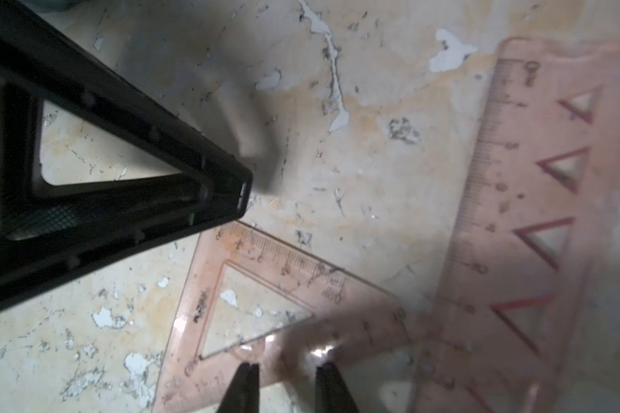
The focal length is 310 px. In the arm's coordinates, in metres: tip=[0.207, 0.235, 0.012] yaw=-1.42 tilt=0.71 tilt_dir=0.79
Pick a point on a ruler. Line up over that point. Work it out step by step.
Ruler: pixel (565, 100)
Where the gripper would land: (295, 368)
Gap right in the picture ≈ 0.073 m
Gap up in the picture ≈ 0.074 m
Picture right, in the arm's axes = (cos(yaw), sin(yaw)) = (cos(-1.42), sin(-1.42)) = (0.150, -0.989)
Picture up, in the arm's axes = (-sin(yaw), cos(yaw)) = (0.989, 0.150)
Move = gap right * picture right + gap up * picture up = 0.073 * (0.150, -0.989) + 0.074 * (0.989, 0.150) = (0.084, -0.061) m
New position = tip + move = (0.207, 0.235) + (0.084, -0.061) = (0.291, 0.174) m
Length of the move = sqrt(0.084^2 + (-0.061)^2) = 0.104 m
Already lined up (within 0.02 m)? 0.104 >= 0.02, so no
